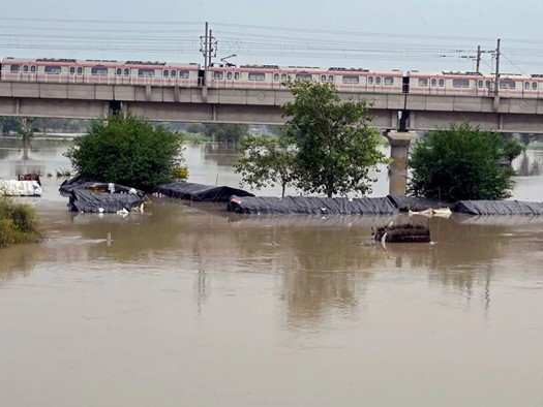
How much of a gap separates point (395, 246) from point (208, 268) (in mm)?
7972

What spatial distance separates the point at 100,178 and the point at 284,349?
32.4 metres

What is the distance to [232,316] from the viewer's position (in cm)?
2062

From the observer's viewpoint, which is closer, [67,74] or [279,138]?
[279,138]

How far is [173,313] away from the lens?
68.1 ft

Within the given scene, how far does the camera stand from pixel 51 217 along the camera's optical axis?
3829cm

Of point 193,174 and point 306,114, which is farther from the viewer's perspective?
point 193,174

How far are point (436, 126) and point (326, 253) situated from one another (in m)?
25.5

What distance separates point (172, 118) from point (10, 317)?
34940 mm

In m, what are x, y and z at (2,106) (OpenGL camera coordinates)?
(-15.30, 5.50, -52.89)

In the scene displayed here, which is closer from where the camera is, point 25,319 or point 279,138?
point 25,319

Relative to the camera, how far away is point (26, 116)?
53479mm

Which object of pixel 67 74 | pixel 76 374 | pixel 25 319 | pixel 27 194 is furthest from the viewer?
pixel 67 74

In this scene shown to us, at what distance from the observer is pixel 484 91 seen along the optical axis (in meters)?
62.2

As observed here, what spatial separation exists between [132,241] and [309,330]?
1420cm

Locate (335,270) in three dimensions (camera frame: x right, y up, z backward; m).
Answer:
(1.89, -1.97, -27.35)

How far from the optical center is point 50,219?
37.5m

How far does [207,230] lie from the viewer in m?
35.9

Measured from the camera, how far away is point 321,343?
60.1 feet

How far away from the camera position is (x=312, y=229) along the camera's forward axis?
1461 inches

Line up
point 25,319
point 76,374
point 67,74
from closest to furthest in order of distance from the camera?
point 76,374 → point 25,319 → point 67,74

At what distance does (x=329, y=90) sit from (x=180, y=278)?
20.4 m

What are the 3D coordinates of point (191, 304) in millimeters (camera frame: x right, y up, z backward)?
(-1869, -2367, -21780)
